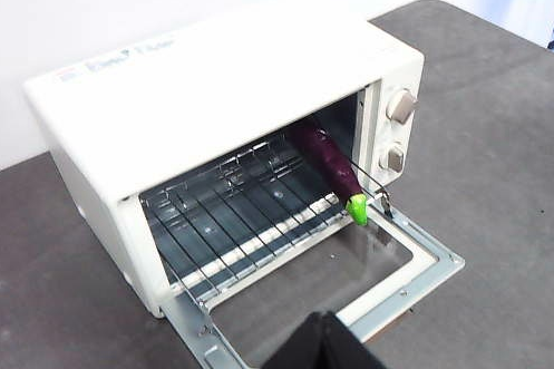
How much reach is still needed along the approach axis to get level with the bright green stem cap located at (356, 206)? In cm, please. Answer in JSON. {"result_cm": 40.8}
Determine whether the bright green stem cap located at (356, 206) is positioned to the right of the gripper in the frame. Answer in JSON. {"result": true}
